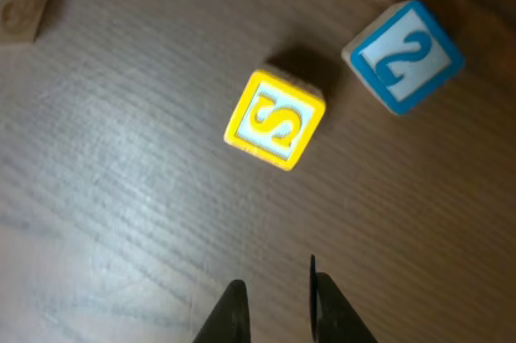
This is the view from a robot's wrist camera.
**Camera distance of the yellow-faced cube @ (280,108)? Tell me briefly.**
It's 5.8 in away.

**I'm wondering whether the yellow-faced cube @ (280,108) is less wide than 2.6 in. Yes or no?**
yes

